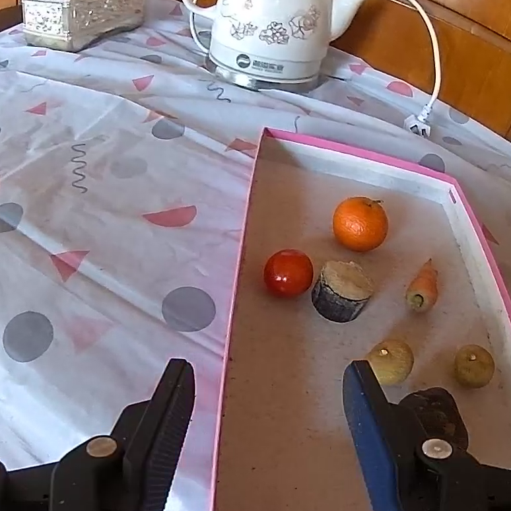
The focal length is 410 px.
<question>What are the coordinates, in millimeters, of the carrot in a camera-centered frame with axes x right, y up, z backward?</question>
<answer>(100, -20, -248)</answer>
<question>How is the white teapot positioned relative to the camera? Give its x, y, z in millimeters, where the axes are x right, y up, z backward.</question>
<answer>(10, 276, -395)</answer>
